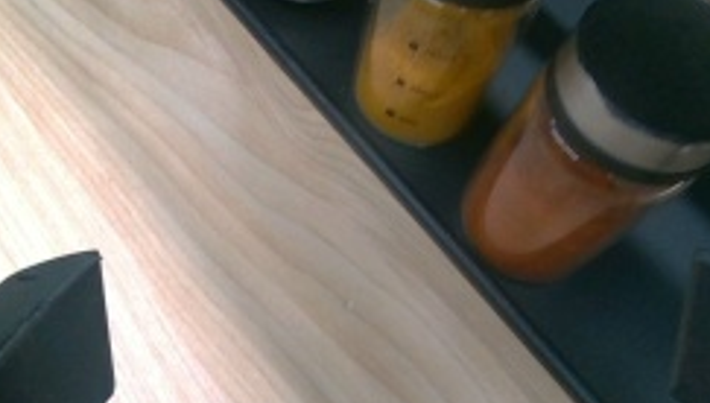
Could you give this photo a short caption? Jars of yellow and reddish-orange contents sit on a dark surface beside light wood.
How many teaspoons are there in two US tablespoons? There are six teaspoons in two US tablespoons.
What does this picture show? It shows a blurry close-up of a light wood surface next to a dark one holding clear jars with yellow and reddish-orange contents, with dark gripper parts at the edges.
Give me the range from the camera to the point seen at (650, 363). 277mm.
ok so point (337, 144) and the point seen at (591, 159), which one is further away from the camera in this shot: Point (337, 144).
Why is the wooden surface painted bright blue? The wooden surface isn't blue; it is a light, pale wood with visible grain.
